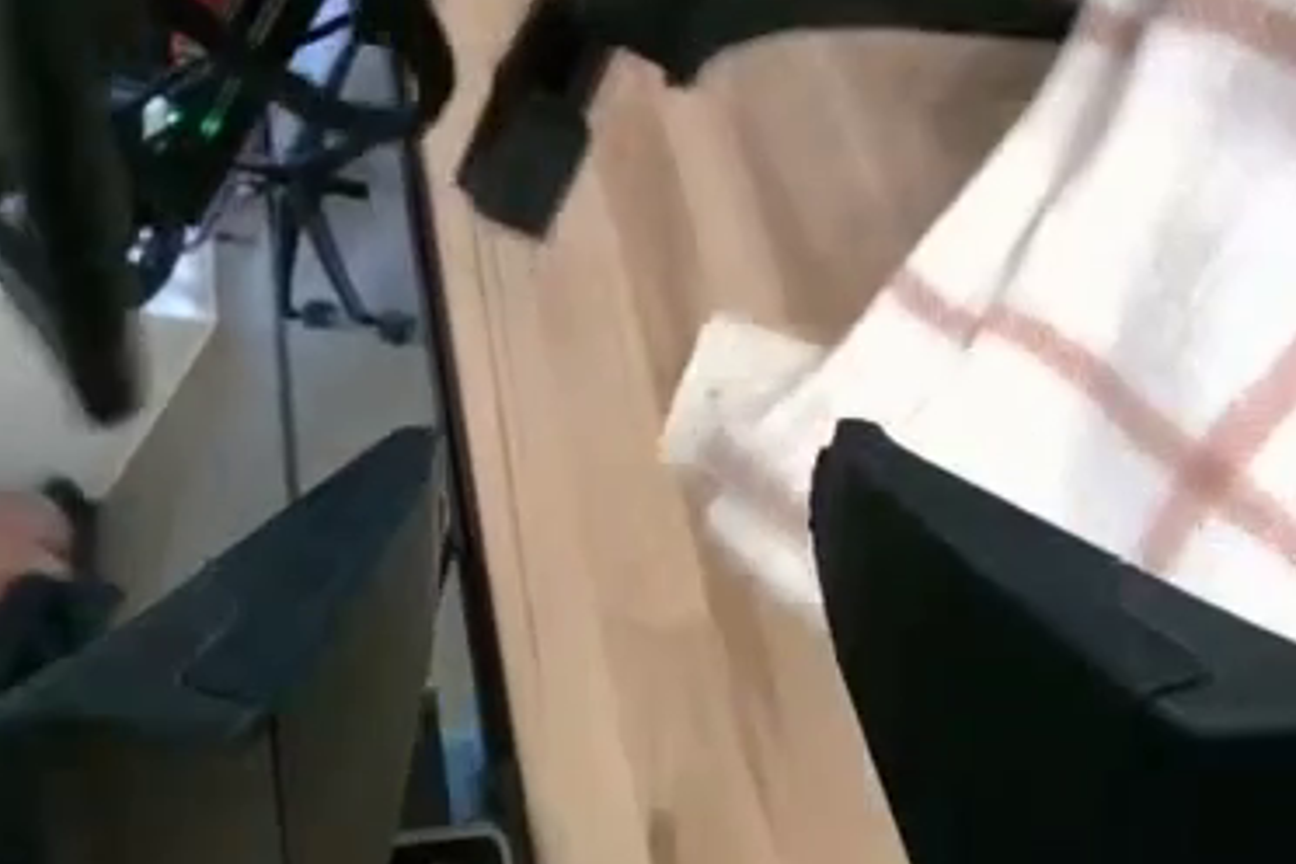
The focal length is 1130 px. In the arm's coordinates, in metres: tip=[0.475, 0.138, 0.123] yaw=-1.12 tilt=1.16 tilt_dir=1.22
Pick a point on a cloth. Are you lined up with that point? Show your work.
Cloth: at (1252, 329)
Going straight down, the gripper lands at: (1278, 555)
Offset right in the image ≈ 0.006 m, after correcting for the viewing angle (in raw pixels, the point is left of the landing spot)
Offset up in the image ≈ 0.034 m
Image right, in the arm's axes = (cos(yaw), sin(yaw)) = (cos(-1.12), sin(-1.12)) = (0.436, -0.900)
Image up, in the arm's axes = (-sin(yaw), cos(yaw)) = (0.900, 0.436)
Move = offset right × image right + offset up × image up = 0.006 × (0.436, -0.900) + 0.034 × (0.900, 0.436) = (0.033, 0.009) m
New position = tip + move = (0.475, 0.138) + (0.033, 0.009) = (0.508, 0.147) m
Length of the move = √(0.033² + 0.009²) = 0.034 m
Lined up (within 0.02 m)? 0.034 ≥ 0.02, so no
